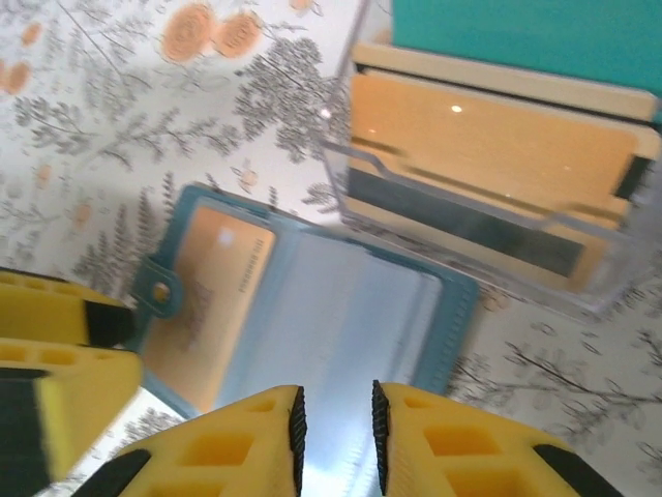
Q1. How far are the tips of the gripper jaws from the teal card located at [517, 31]?
A1. approx. 11.4 centimeters

